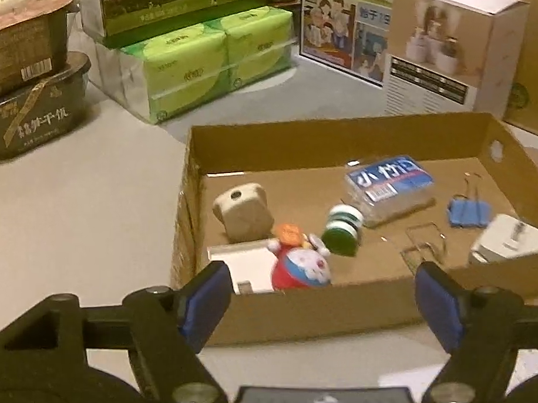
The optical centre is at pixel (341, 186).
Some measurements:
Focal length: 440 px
Query: Tell me the coordinates of the Doraemon toy in the camera's frame of reference, where the axes are x forward, y right, z down, in cm.
Result: (30.4, -1.7, 7.1)
Query: What is the camera-relative position of the green-white spool, in cm, with the axes x forward, y right, z down?
Result: (35.9, 1.5, 5.6)
Query: pos of the white plug adapter relative to cam, x forward, y right, z down, in cm
Result: (35.1, 15.9, 6.8)
